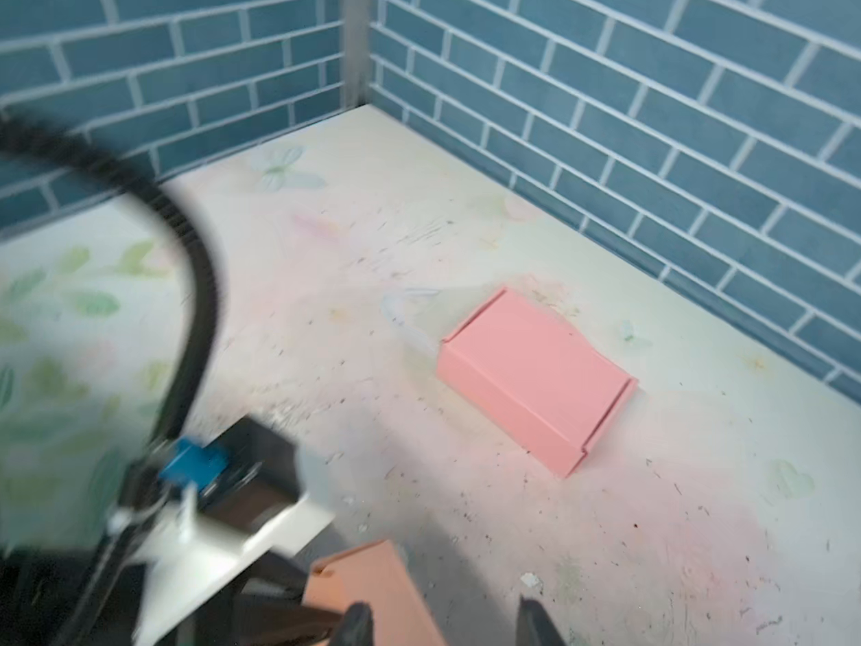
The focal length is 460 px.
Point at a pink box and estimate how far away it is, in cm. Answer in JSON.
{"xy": [516, 360], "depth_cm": 41.7}
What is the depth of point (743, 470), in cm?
43.8
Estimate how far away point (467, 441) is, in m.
0.410
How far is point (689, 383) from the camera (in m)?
0.494
